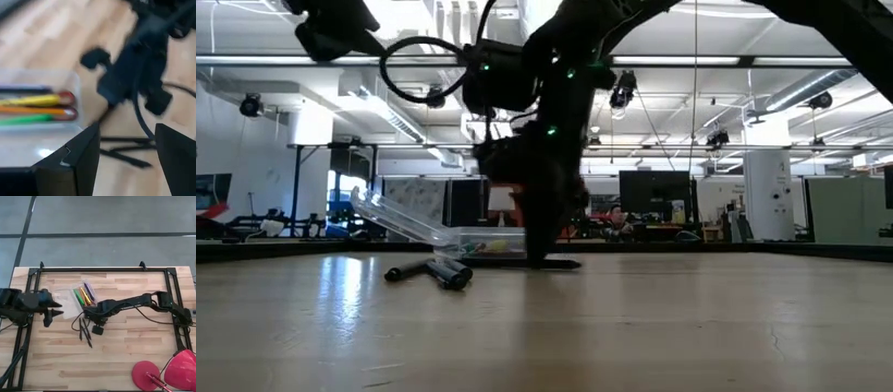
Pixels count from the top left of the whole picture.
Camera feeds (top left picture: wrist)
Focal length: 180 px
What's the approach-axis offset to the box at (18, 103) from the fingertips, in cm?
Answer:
25.5
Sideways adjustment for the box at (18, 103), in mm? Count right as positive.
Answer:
-213
